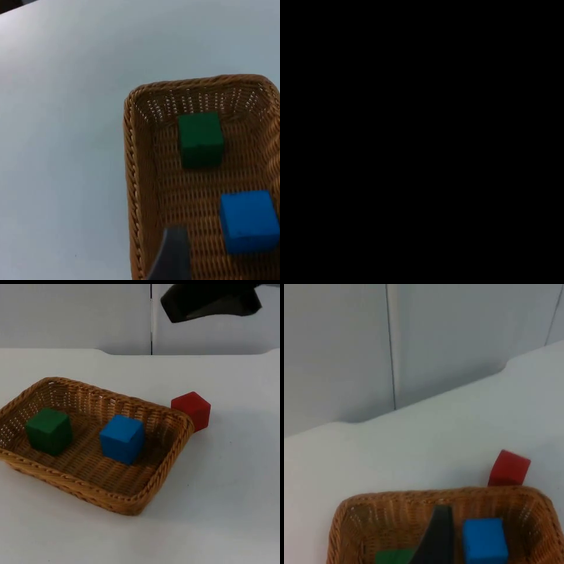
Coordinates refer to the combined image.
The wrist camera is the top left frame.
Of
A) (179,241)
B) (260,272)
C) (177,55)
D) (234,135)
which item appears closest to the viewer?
(179,241)

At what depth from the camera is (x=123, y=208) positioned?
17.82 inches

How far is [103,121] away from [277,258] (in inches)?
11.43

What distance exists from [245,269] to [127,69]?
346 millimetres

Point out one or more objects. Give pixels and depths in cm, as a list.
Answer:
- wicker basket (135, 179): 40.4 cm
- blue cube (249, 221): 36.4 cm
- green cube (201, 140): 42.7 cm

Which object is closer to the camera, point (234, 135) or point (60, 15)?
point (234, 135)

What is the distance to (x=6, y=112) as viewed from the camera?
1.834 feet

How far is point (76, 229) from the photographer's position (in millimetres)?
442

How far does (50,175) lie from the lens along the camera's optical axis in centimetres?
49.0

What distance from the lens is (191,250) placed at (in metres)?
0.41

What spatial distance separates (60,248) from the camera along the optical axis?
43.1cm

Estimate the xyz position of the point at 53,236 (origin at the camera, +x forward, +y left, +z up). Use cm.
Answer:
(44.0, 10.2, -11.5)

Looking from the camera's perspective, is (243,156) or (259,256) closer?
(259,256)

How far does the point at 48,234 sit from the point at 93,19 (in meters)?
0.40

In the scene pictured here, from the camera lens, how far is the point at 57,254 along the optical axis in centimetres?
42.7

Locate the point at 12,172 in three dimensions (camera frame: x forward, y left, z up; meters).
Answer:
(0.497, 0.169, -0.043)

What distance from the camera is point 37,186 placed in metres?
0.48

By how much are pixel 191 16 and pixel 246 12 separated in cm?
9.4
